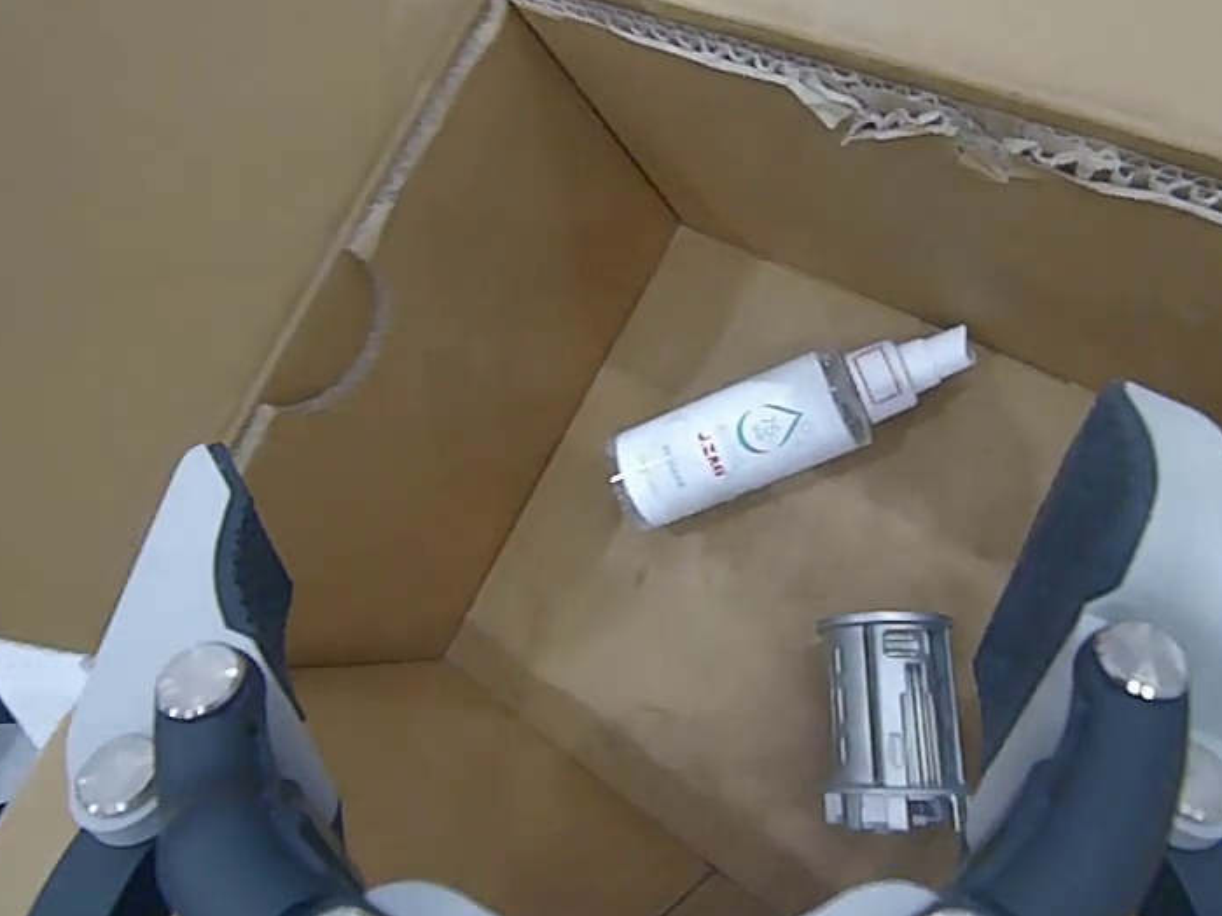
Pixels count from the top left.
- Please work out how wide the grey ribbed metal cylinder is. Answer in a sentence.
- Measured across, the grey ribbed metal cylinder comes to 38 mm.
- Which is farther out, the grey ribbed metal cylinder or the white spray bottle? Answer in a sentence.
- Comparing how far the grey ribbed metal cylinder and the white spray bottle are from the camera, the farther is the white spray bottle.
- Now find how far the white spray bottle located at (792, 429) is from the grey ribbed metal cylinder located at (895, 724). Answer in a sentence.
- As the crow flies, the grey ribbed metal cylinder to the white spray bottle is 100 mm.
